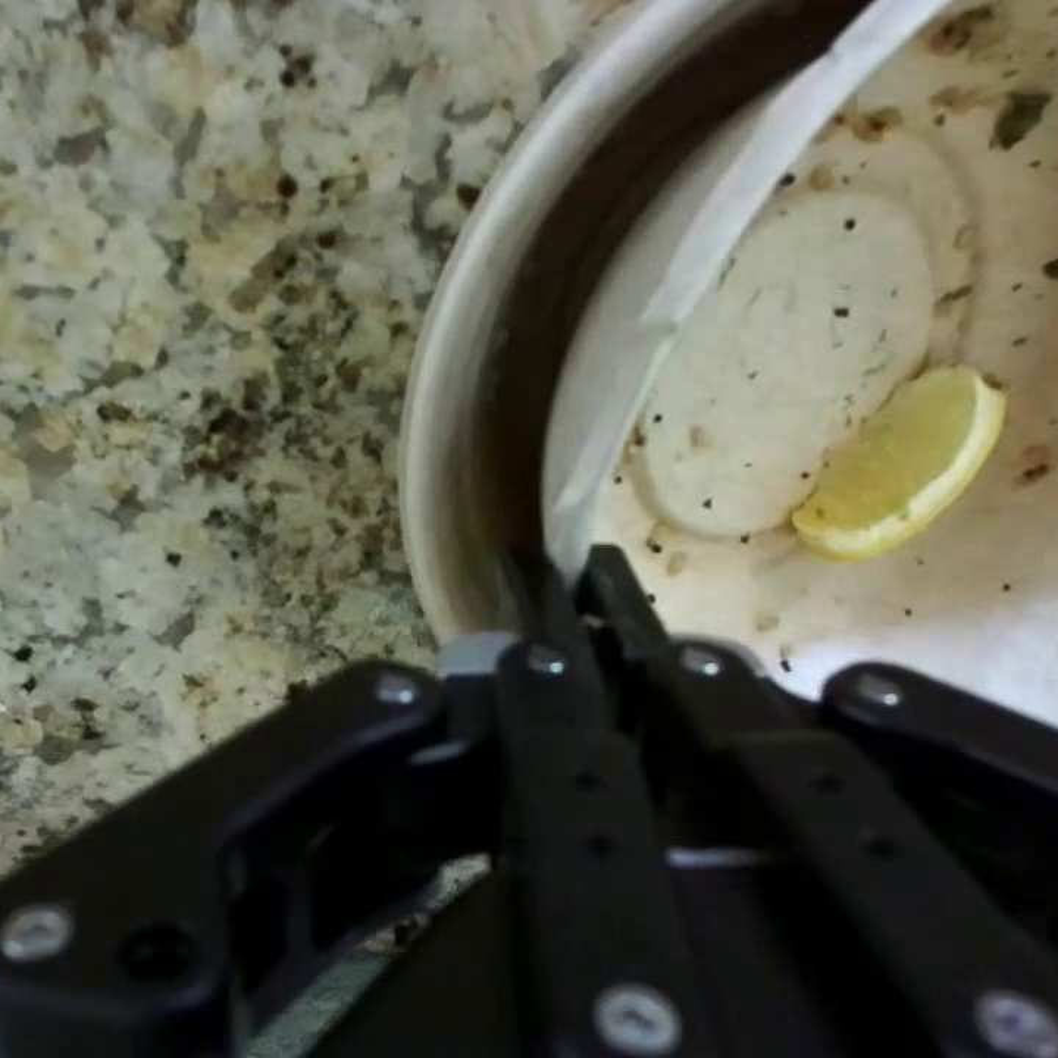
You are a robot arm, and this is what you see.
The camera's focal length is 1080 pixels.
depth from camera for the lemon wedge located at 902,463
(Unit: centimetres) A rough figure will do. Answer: 26
